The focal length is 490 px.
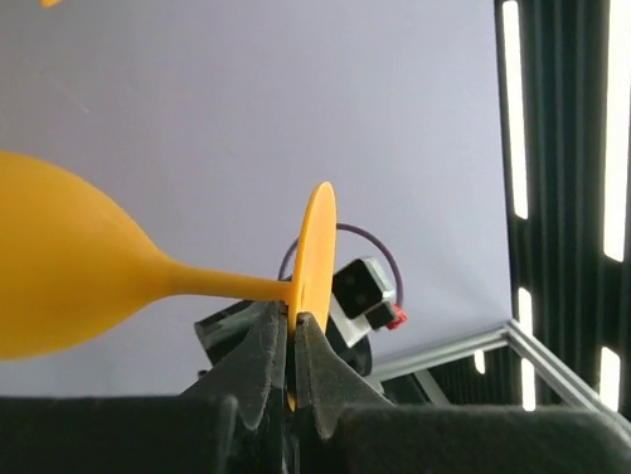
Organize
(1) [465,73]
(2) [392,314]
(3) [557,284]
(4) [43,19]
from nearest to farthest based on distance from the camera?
(2) [392,314] < (4) [43,19] < (1) [465,73] < (3) [557,284]

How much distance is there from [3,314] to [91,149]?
598mm

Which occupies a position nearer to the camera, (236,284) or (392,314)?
(236,284)

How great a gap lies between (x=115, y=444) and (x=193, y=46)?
70.0cm

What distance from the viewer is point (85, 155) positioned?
68.1cm

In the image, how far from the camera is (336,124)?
73.7 cm

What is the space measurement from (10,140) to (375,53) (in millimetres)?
520

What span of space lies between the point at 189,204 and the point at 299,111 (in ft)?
0.70

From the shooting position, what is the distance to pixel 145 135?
689 millimetres

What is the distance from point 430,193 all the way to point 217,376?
2.468 feet

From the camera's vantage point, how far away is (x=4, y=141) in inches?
25.61

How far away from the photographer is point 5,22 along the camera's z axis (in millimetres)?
604

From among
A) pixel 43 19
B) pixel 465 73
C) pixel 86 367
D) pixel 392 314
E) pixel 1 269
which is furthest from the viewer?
pixel 86 367

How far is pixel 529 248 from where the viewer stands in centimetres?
303.4

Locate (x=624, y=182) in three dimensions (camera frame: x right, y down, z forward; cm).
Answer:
(128.6, -22.7, 210.3)

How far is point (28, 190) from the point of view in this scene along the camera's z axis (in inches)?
5.87

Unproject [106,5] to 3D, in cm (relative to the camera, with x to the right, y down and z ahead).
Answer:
(-26.7, -29.5, 62.2)

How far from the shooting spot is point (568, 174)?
2.52 m

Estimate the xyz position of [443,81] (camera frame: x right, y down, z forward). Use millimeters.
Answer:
(189, -229, 744)

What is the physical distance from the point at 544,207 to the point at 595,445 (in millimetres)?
3013

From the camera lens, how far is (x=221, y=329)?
1.113ft

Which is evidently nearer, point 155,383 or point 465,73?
point 465,73
